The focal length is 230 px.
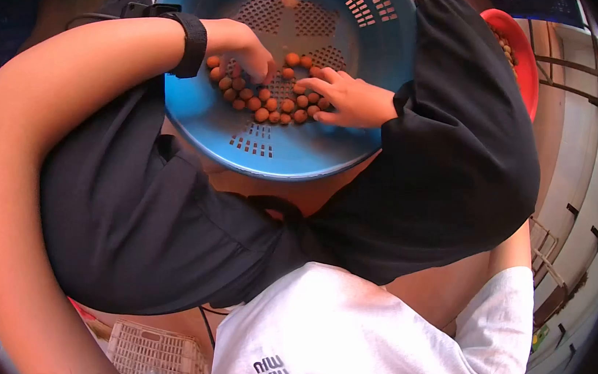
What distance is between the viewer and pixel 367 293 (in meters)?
0.24

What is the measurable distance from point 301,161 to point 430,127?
206 mm

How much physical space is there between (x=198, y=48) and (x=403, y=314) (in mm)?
324

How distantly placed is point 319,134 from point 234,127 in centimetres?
13.8

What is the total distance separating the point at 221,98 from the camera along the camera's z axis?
332 mm

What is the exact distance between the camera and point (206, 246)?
0.504ft

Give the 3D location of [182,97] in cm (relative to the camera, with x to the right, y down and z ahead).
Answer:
(-15.8, -12.0, 25.8)

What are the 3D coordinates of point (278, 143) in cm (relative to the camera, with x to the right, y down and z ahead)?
(-3.1, -6.7, 34.4)

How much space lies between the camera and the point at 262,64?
9.88 inches

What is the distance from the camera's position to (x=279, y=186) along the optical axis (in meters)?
0.46

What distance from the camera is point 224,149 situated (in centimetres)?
28.2

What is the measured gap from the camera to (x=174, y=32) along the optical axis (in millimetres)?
116

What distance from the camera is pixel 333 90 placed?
0.26m

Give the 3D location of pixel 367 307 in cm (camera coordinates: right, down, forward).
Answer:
(7.6, 13.2, 21.4)

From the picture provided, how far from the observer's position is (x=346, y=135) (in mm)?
344
